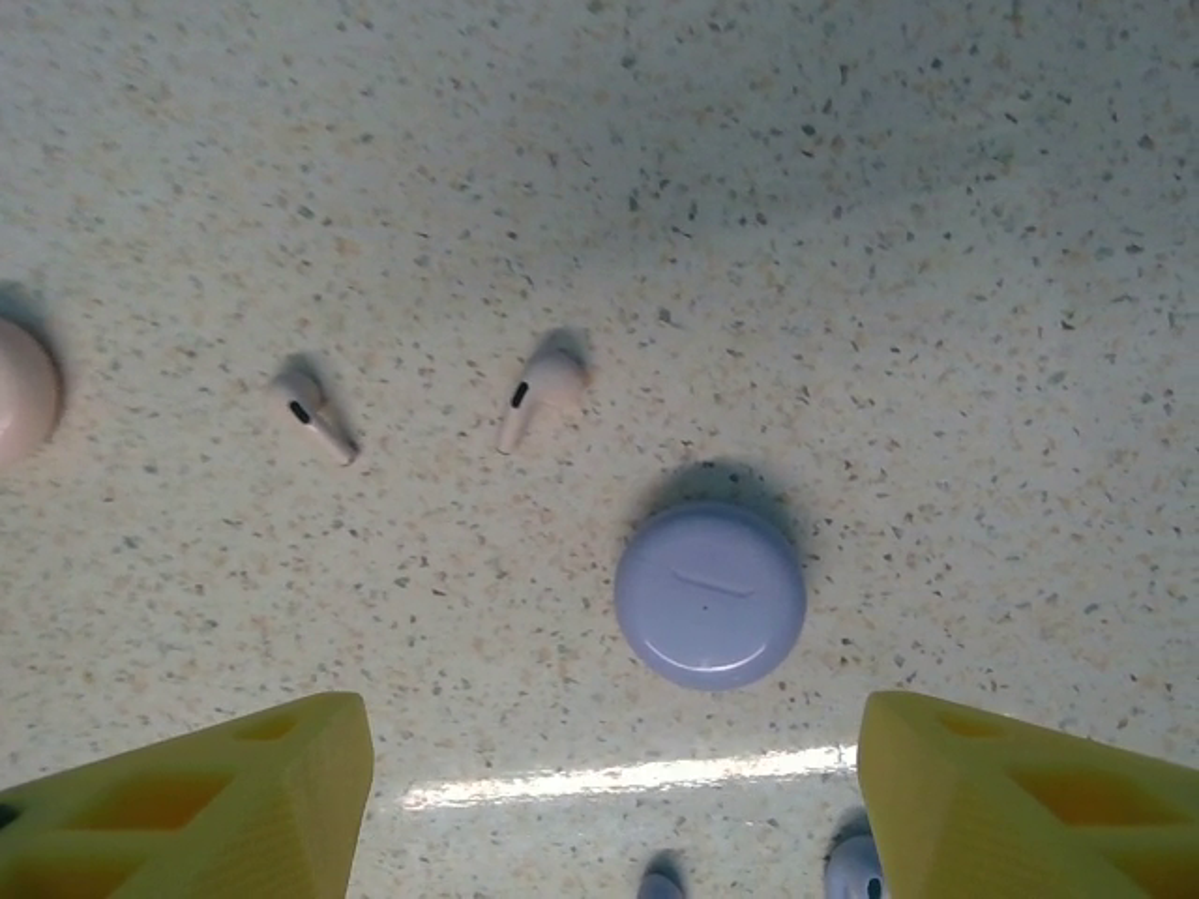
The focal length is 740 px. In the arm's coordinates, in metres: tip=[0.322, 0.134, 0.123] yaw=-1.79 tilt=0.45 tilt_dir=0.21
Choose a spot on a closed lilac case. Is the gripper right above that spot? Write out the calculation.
Closed lilac case: at (710, 594)
Going straight down, the gripper lands at: (683, 574)
Offset right in the image: about 0.007 m
Offset up in the image: about -0.005 m
Image right, in the arm's axes = (cos(yaw), sin(yaw)) = (cos(-1.79), sin(-1.79)) = (-0.217, -0.976)
Image up, in the arm's axes = (-sin(yaw), cos(yaw)) = (0.976, -0.217)
Move = offset right * image right + offset up * image up = 0.007 * (-0.217, -0.976) + (-0.005) * (0.976, -0.217) = (-0.006, -0.006) m
New position = tip + move = (0.322, 0.134) + (-0.006, -0.006) = (0.316, 0.128) m
Distance to move = sqrt((-0.006)^2 + (-0.006)^2) = 0.008 m
Lined up (within 0.02 m)? 0.008 < 0.02, so yes
